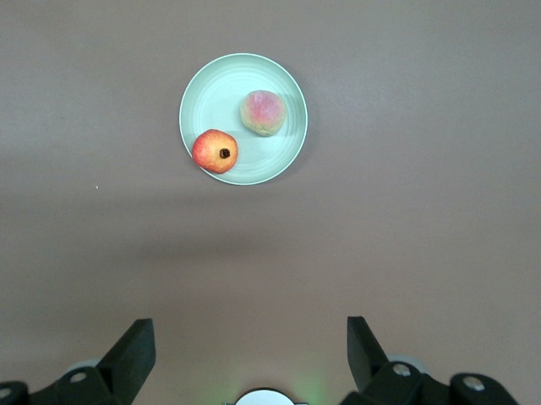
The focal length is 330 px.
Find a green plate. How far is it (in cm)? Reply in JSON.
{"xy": [215, 93], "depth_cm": 58.0}
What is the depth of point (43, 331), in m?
0.70
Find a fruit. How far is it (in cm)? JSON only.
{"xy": [215, 149], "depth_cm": 53.0}
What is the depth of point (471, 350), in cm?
66.4
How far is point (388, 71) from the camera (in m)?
0.57
